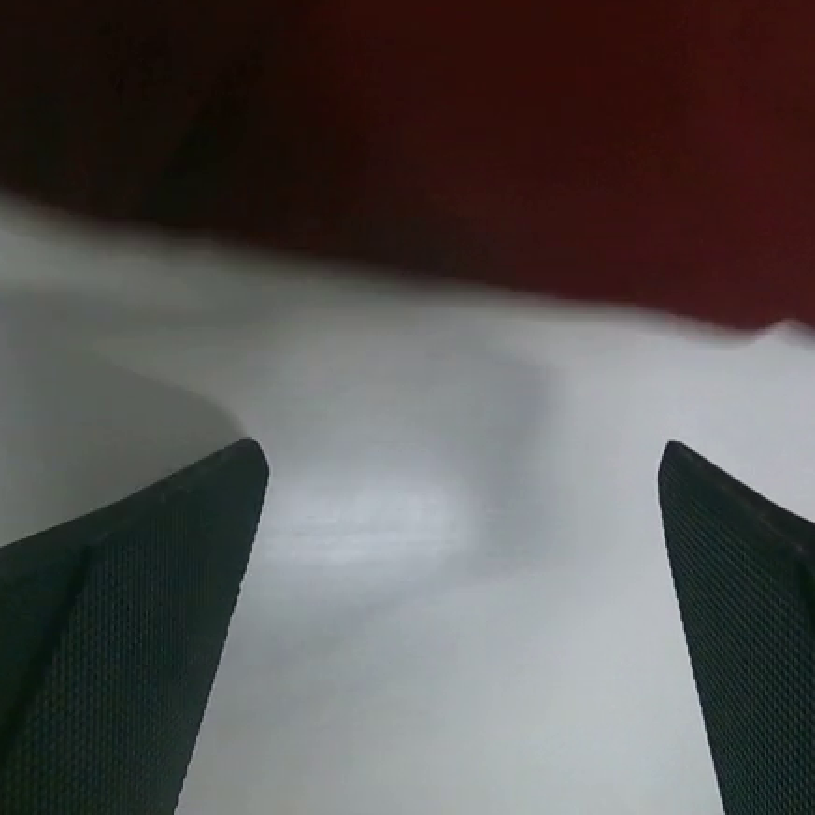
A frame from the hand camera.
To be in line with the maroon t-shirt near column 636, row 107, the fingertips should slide 0.04 meters to the right.
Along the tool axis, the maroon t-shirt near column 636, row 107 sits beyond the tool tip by 0.08 meters.
